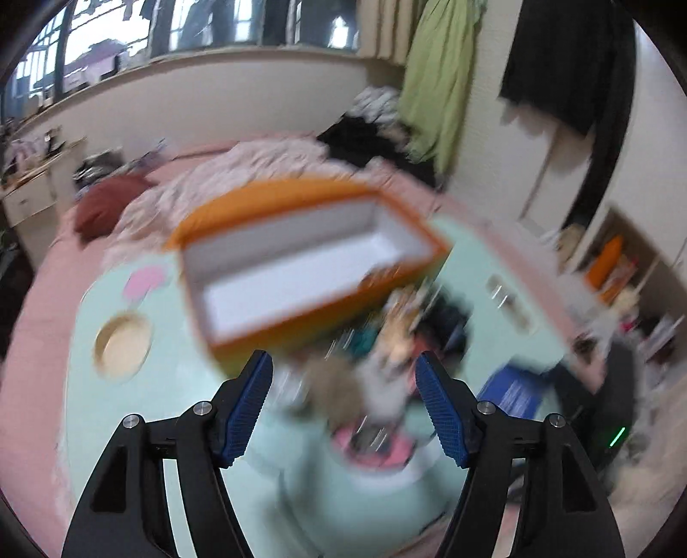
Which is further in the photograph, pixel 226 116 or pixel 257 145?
pixel 226 116

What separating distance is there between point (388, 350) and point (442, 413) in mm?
118

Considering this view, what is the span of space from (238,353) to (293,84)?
1437mm

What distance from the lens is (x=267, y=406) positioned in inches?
7.54

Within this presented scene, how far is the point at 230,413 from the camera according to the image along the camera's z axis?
0.070m

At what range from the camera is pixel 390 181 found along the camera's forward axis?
86.9 cm

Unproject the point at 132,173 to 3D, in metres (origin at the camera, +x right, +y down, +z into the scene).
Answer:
(-0.833, -0.456, 0.729)

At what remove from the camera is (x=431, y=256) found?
234mm

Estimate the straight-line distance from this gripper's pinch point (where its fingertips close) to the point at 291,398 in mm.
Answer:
69

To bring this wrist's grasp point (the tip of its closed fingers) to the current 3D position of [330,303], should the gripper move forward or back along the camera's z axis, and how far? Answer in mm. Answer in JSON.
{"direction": "forward", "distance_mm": 56}

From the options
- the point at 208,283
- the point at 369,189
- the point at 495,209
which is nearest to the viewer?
the point at 208,283

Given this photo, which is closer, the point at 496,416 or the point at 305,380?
the point at 496,416

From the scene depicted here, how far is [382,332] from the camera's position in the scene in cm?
20.6

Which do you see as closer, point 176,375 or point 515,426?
point 515,426

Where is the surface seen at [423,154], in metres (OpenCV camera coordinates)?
(0.416, -0.680, 1.179)

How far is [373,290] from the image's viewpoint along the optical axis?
207 mm

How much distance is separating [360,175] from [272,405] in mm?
760

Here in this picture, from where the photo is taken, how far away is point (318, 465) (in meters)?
0.165

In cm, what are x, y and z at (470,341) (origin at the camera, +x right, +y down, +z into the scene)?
(14.1, 5.9, 26.1)

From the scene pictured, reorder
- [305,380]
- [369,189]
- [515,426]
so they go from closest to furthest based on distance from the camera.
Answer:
[515,426], [305,380], [369,189]

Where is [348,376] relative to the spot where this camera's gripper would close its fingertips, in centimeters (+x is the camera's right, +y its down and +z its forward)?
(0.5, 2.8, 5.0)

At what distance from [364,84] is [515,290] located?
1.451 meters

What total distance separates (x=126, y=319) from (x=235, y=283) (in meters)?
0.134

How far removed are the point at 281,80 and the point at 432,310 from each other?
1.403m

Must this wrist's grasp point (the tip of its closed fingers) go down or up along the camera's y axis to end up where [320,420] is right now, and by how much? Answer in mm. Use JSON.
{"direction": "down", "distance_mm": 70}

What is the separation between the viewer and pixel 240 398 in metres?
0.077

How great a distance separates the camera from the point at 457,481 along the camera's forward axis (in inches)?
6.27
